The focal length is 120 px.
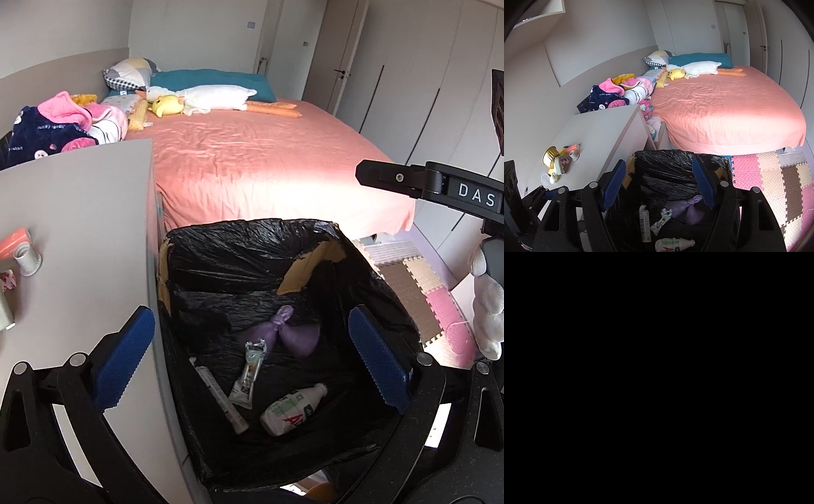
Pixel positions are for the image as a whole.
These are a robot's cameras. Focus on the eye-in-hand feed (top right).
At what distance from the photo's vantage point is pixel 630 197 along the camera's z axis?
36.4cm

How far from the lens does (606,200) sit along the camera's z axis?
0.212 feet

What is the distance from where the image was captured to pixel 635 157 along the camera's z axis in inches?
15.72

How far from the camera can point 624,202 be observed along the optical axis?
1.058 feet

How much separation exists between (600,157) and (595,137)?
10.7 centimetres

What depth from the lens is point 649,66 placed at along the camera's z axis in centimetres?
181.4

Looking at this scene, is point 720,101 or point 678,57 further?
point 678,57

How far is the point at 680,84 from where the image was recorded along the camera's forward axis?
1247mm

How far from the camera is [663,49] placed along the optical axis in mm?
2345

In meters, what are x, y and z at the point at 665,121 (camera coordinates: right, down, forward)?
(0.047, -0.068, 0.875)

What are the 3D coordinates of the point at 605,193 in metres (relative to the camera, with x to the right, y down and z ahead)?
(-0.037, 0.043, 0.068)

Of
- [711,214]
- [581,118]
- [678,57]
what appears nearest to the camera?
[711,214]

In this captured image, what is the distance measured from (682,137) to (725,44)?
3.79 m

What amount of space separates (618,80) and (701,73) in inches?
41.79

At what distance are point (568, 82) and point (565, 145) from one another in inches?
17.40

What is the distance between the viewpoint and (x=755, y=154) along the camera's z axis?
868 mm

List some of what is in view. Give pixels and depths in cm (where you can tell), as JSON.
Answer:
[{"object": "black-lined trash bin", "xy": [674, 161], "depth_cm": 37.3}, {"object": "thermometer box", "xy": [645, 225], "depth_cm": 34.8}, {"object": "plastic bottle", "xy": [674, 243]}, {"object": "pink bed", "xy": [721, 108], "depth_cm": 78.9}, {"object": "purple knotted bag", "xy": [694, 215], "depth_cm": 34.5}, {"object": "gold tin", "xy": [549, 157]}]

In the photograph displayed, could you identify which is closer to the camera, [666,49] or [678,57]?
[678,57]
